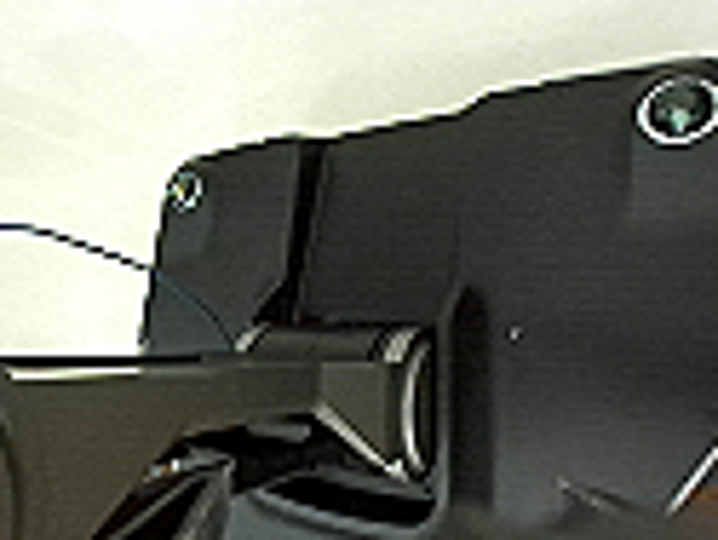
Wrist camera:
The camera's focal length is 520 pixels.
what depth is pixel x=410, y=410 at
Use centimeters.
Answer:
About 40.4 cm.
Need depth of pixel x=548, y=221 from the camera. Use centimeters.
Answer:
About 45.8 cm.
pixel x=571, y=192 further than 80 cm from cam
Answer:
Nope.
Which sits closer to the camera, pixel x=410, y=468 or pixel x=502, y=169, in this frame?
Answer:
Pixel x=410, y=468.
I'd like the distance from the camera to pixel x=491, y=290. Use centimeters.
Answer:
About 46.1 cm.
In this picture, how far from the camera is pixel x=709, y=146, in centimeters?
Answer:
About 42.3 cm.
